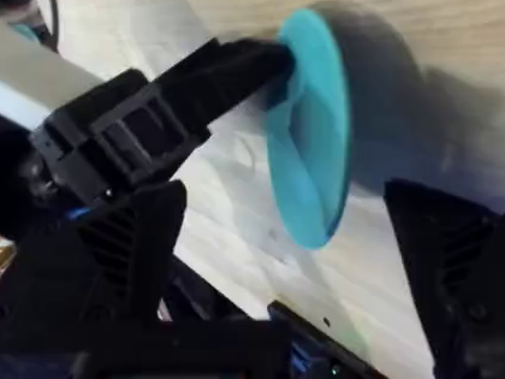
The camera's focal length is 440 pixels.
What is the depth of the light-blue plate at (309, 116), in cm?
20.4
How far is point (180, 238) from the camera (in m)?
0.607
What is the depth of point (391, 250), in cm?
25.2
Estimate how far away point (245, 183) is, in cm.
36.4
